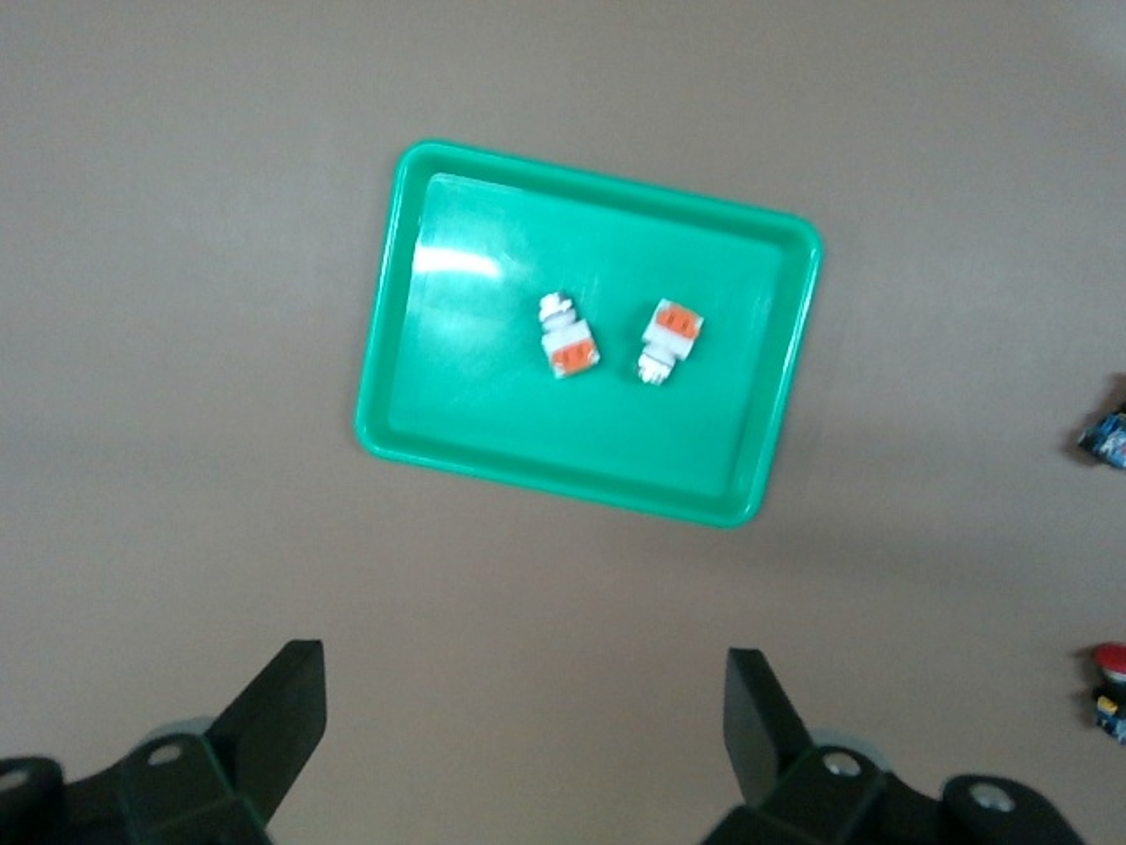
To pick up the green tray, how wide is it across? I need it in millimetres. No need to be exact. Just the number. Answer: 335
